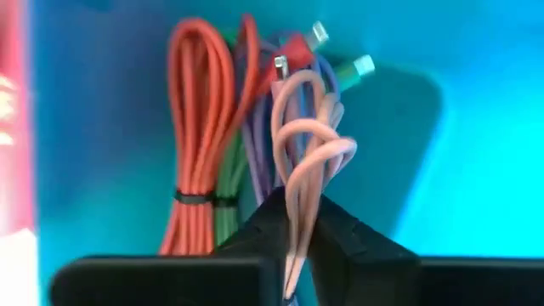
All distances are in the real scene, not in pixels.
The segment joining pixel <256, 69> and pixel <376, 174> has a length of 7 centimetres.
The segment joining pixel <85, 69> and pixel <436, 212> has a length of 17 centimetres.
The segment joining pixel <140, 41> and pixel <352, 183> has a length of 11 centimetres.
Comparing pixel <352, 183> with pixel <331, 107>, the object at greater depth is pixel <352, 183>.
